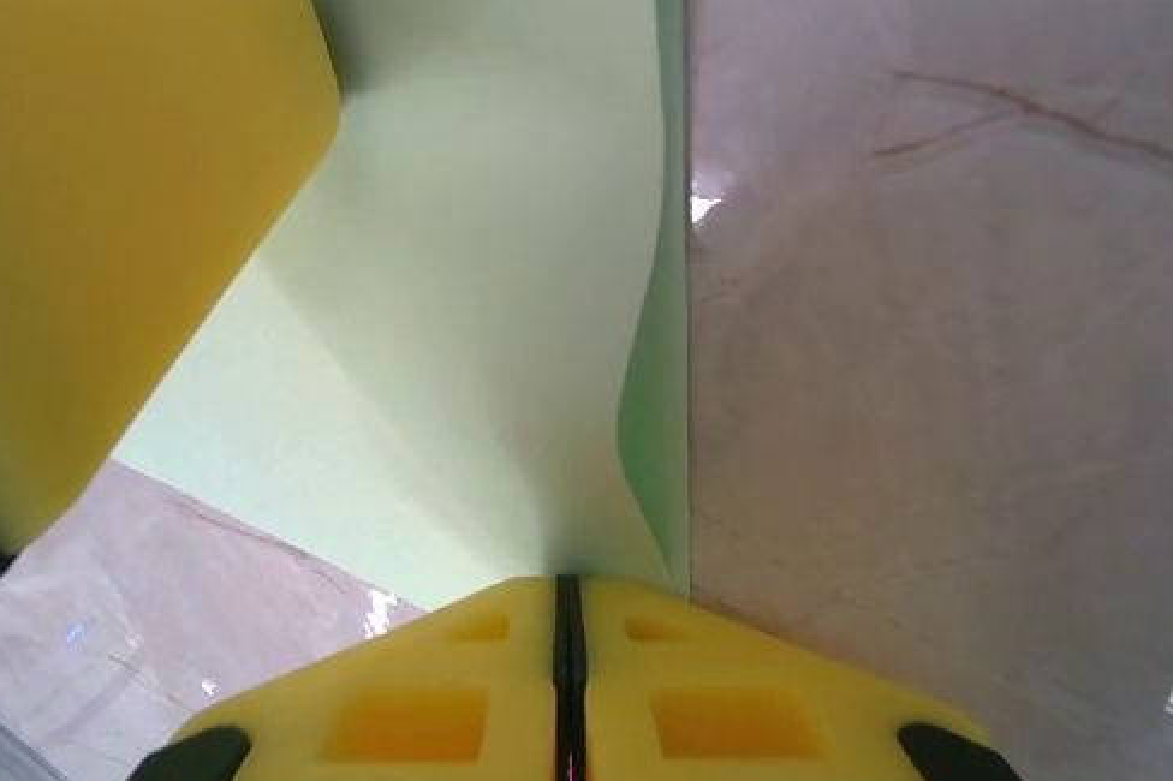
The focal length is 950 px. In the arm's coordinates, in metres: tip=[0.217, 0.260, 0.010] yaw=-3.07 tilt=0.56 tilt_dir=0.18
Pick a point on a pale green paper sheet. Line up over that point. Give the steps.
Pale green paper sheet: at (393, 397)
Going straight down, the gripper lands at: (582, 610)
Offset right in the picture ≈ -0.022 m
Offset up in the picture ≈ 0.019 m
Picture right, in the arm's axes = (cos(yaw), sin(yaw)) = (cos(-3.07), sin(-3.07)) = (-0.997, -0.072)
Picture up, in the arm's axes = (-sin(yaw), cos(yaw)) = (0.072, -0.997)
Move = offset right * picture right + offset up * picture up = -0.022 * (-0.997, -0.072) + 0.019 * (0.072, -0.997) = (0.023, -0.017) m
Target = tip + move = (0.217, 0.260) + (0.023, -0.017) = (0.240, 0.243) m
Length of the move = sqrt(0.023^2 + (-0.017)^2) = 0.029 m
Lined up to begin with (within 0.02 m)? 0.029 >= 0.02, so no
